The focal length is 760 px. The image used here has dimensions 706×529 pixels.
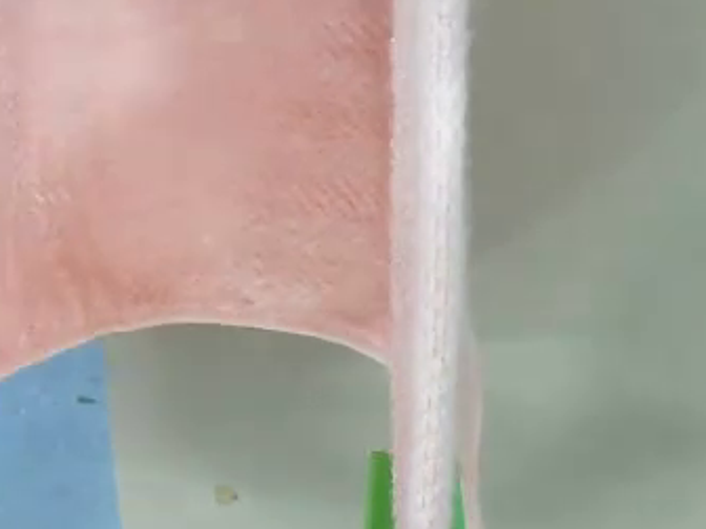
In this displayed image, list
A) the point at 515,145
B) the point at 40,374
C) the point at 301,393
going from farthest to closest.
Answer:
the point at 40,374 > the point at 301,393 > the point at 515,145

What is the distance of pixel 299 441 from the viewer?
1.749ft

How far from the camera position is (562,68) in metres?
0.436

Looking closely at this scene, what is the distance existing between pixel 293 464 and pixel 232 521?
0.258 ft

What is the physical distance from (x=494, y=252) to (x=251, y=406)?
0.207 meters

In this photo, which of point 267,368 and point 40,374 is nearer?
point 267,368

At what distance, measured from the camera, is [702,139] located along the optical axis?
1.373 ft

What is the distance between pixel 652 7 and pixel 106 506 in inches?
67.44

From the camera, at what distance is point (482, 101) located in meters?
0.453

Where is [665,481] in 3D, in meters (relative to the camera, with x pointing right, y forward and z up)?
(0.206, 0.462, -0.144)

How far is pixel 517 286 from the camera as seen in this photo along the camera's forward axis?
1.536 feet

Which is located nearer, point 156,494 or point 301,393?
point 301,393

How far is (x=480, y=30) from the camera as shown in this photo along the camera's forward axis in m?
0.445

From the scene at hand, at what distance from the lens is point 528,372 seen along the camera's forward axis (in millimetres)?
476

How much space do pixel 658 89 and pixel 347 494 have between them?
34.5 centimetres

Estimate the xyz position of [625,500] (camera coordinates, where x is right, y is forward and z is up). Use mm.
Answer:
(181, 473, -159)

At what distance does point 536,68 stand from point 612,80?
0.046 meters

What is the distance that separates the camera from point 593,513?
18.91 inches

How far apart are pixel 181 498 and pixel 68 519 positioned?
56.46 inches

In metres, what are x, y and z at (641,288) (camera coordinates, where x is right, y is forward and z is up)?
(0.177, 0.446, -0.014)

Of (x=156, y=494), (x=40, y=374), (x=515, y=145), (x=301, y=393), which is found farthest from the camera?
(x=40, y=374)

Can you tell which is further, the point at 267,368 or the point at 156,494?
the point at 156,494

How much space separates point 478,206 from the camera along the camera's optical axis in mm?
466
